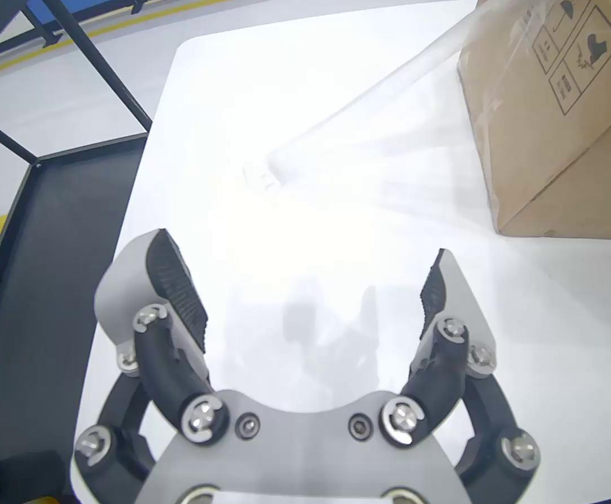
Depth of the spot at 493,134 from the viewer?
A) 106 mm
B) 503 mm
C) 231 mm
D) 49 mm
C)
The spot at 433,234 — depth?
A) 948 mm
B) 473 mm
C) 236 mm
C)
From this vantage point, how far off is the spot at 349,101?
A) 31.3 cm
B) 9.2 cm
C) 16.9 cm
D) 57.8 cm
A)
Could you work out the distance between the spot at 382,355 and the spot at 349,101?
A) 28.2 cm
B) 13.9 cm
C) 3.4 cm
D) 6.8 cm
A)
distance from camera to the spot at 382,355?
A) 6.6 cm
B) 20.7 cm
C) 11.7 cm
B)
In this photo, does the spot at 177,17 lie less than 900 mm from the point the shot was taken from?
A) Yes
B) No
B)
